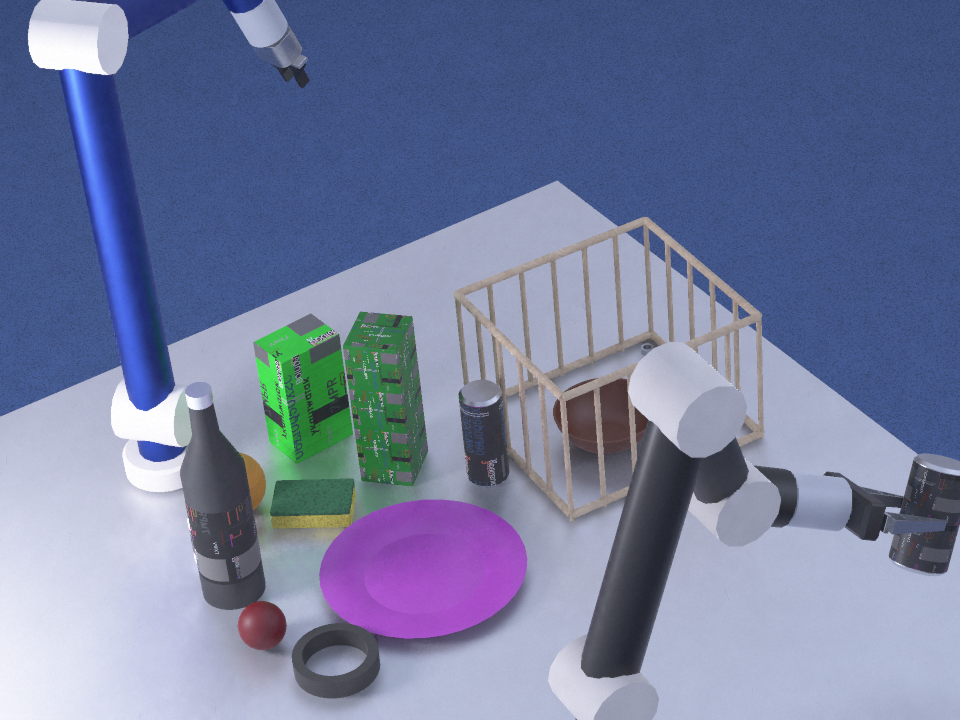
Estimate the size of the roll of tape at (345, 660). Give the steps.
True size ≈ 10.0 cm
Edges: (292, 660), (379, 660)
Size in the image = 379 − 292 = 87 px
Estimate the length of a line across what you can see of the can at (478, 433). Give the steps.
True size ≈ 5.1 cm
Edges: (463, 435), (505, 431)
Size in the image = √((505 − 463)² + (435 − 431)²) = 42 px
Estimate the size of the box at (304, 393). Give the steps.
True size ≈ 17.5 cm
Edges: (293, 322), (314, 454)
Size in the image = √((314 − 293)² + (454 − 322)²) = 134 px
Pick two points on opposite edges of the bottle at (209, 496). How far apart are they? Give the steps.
True size ≈ 7.6 cm
Edges: (185, 501), (249, 489)
Size in the image = √((249 − 185)² + (501 − 489)²) = 65 px
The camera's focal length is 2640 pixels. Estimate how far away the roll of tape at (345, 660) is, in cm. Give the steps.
Distance from the camera = focal length × true size / size in the image = 2640 × 10.0 / 87 = 303.4 cm
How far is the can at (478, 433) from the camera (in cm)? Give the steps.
Distance from the camera = focal length × true size / size in the image = 2640 × 5.1 / 42 = 320.6 cm
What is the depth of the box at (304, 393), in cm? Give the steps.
Distance from the camera = focal length × true size / size in the image = 2640 × 17.5 / 134 = 344.8 cm
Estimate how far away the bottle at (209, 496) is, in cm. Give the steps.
Distance from the camera = focal length × true size / size in the image = 2640 × 7.6 / 65 = 308.7 cm
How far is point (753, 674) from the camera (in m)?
2.98
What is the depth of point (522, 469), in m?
3.29
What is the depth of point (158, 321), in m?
3.20
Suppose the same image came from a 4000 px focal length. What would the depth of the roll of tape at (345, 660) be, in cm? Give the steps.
Distance from the camera = focal length × true size / size in the image = 4000 × 10.0 / 87 = 459.8 cm
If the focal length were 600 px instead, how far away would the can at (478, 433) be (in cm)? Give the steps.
Distance from the camera = focal length × true size / size in the image = 600 × 5.1 / 42 = 72.9 cm
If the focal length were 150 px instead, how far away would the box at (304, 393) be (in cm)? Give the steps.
Distance from the camera = focal length × true size / size in the image = 150 × 17.5 / 134 = 19.6 cm
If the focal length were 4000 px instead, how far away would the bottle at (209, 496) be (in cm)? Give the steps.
Distance from the camera = focal length × true size / size in the image = 4000 × 7.6 / 65 = 467.7 cm
